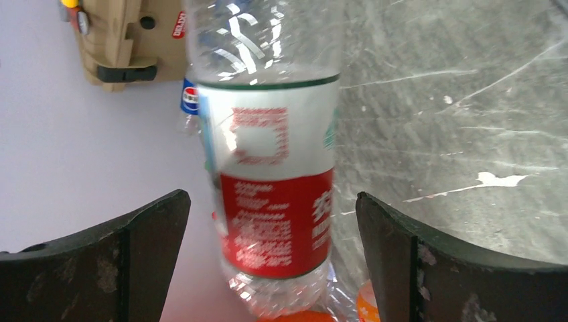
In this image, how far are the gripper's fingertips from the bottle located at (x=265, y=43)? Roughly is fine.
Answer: 77 mm.
